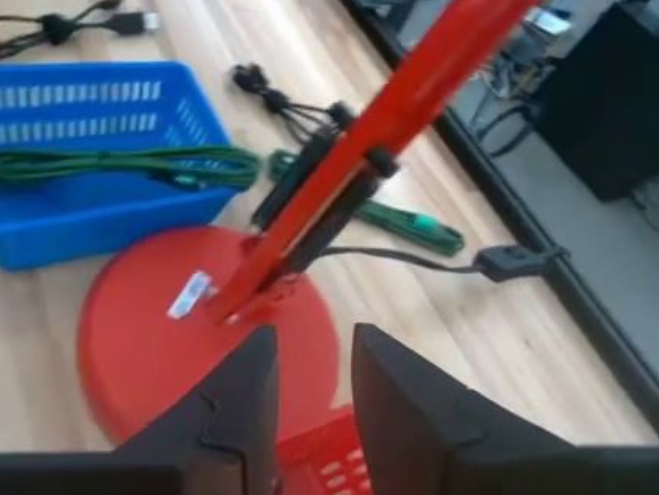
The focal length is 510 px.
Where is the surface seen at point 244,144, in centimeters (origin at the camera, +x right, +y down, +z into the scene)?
(-7.0, -8.3, 41.2)

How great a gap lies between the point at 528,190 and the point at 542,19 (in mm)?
1214

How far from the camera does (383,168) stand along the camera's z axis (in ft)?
0.59

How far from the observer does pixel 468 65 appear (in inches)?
6.28

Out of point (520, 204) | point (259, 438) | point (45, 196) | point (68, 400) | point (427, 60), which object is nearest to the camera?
point (259, 438)

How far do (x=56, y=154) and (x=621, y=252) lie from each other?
94.62 inches

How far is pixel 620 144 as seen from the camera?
2.29 meters

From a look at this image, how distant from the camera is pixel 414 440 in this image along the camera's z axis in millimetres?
75

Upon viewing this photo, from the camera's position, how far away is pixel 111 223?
0.872ft

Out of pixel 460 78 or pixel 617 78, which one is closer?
pixel 460 78

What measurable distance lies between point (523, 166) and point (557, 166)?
0.23 m

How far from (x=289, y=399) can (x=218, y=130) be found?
0.547 feet

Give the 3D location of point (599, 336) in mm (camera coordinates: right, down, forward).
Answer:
(220, 73, 448)

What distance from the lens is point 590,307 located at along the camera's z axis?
0.45 meters

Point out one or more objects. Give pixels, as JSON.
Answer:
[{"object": "green cable", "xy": [106, 162]}]

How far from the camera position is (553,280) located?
469mm

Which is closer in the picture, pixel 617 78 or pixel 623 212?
pixel 617 78

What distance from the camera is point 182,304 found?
277 millimetres
